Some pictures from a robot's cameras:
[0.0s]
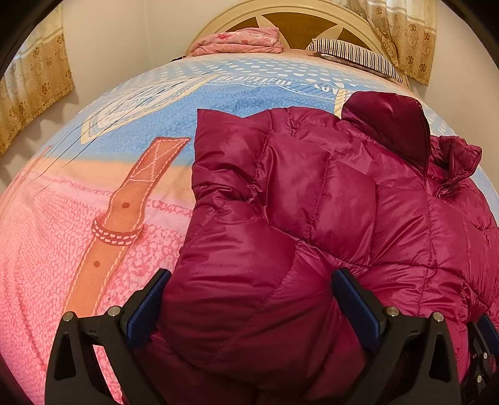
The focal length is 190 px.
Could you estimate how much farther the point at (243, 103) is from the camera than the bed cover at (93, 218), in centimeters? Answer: 11.6 centimetres.
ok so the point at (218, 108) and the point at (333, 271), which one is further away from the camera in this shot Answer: The point at (218, 108).
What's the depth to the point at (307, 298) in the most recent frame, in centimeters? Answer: 8.2 centimetres.
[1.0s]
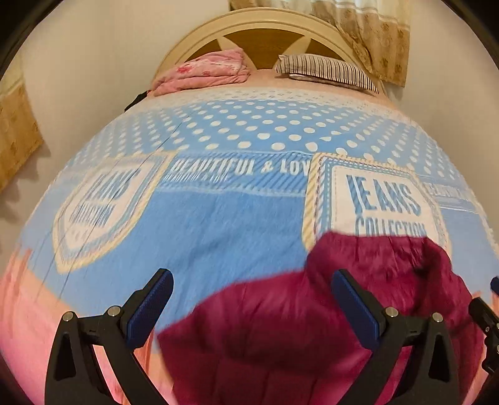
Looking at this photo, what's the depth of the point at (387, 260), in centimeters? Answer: 19.6 centimetres.
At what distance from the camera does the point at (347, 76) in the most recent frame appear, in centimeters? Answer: 79.5 centimetres.
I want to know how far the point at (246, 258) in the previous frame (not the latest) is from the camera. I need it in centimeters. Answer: 8.3 centimetres.
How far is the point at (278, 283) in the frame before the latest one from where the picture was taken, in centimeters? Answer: 8.2 centimetres.
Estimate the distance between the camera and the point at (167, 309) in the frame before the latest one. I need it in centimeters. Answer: 7.6 centimetres.
